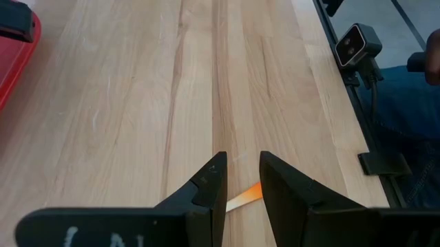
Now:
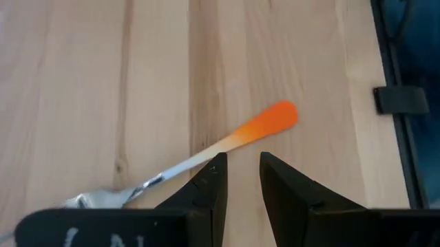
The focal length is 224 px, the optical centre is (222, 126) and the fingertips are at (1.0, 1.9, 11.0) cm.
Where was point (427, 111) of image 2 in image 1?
[410, 172]
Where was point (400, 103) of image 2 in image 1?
[383, 165]
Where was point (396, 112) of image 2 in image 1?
[381, 173]
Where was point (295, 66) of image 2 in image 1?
[291, 140]
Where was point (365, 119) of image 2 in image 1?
[355, 180]
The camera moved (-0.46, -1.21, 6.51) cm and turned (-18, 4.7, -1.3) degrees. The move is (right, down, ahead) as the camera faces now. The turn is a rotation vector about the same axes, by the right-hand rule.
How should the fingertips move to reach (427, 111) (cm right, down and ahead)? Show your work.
Same point in image 1: (410, 172)
Lens distortion: small
Corrected for the turn = (410, 172) rotated by (18, -4.7, 1.3) degrees = (378, 104)
Parallax in x = 378 - 427 = -49 px
Pixels from centre = 378 - 222 = 156 px
Depth = (focal length * move right - pixels from centre * move ahead) / parallax = (224 * (-0.46) - 156 * 6.51) / (-49) = (-103.04 - 1015.56) / (-49) = -1118.6 / (-49) = 22.8 cm
Right of the camera ≈ 21.2 cm
Down from the camera ≈ -1.5 cm
From the fingertips = (right, down, depth) - fingertips = (21.2, -1.5, 22.8) - (1.0, 1.9, 11.0) = (20.2, -3.4, 11.8) cm
Between the fingers? no
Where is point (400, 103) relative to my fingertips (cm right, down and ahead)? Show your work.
Same point in image 1: (383, 165)
Lens distortion: small
Corrected for the turn = (383, 165) rotated by (18, -4.7, 1.3) degrees = (356, 97)
Parallax in x = 356 - 400 = -44 px
Pixels from centre = 356 - 222 = 134 px
Depth = (focal length * move right - pixels from centre * move ahead) / parallax = (224 * (-0.46) - 134 * 6.51) / (-44) = (-103.04 - 872.34) / (-44) = -975.38 / (-44) = 22.2 cm
Right of the camera ≈ 17.9 cm
Down from the camera ≈ -2.3 cm
From the fingertips = (right, down, depth) - fingertips = (17.9, -2.3, 22.2) - (1.0, 1.9, 11.0) = (16.9, -4.2, 11.2) cm
Between the fingers? no
